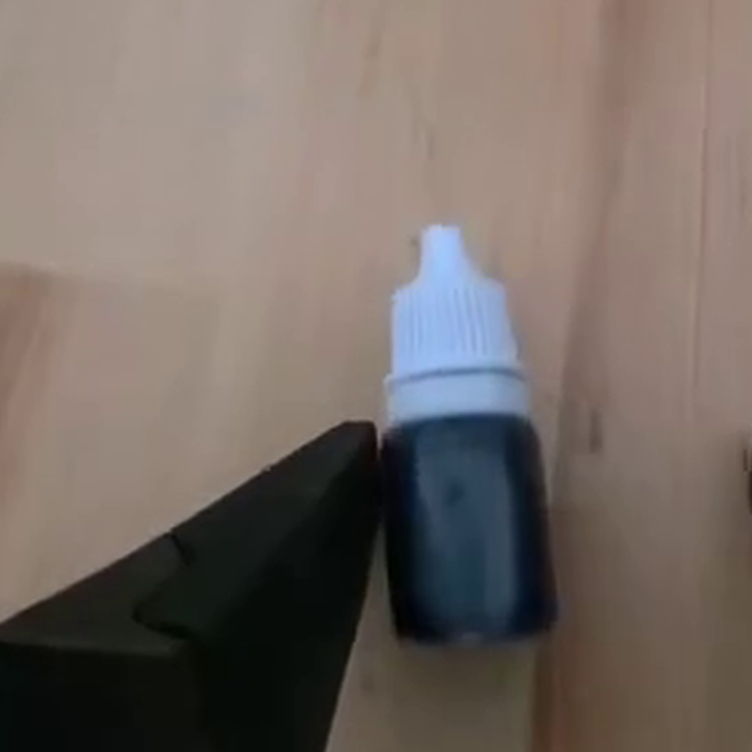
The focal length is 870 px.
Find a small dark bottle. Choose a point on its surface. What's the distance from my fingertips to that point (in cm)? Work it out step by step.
Where the fingertips would meet: at (571, 469), depth ≈ 11.0 cm
Small dark bottle: at (464, 466), depth ≈ 8.8 cm
Ahead = object depth − fingertip depth = 8.8 − 11.0 = -2.2 cm
Right of the fingertips ≈ -1.3 cm
Down from the fingertips ≈ -0.4 cm
Straight-line distance = √(ahead² + right² + down²) = √((-2.2)² + (-1.3)² + (-0.4)²) = 2.6 cm
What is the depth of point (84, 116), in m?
0.114
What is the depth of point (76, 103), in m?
0.115
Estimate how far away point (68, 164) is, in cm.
11.2
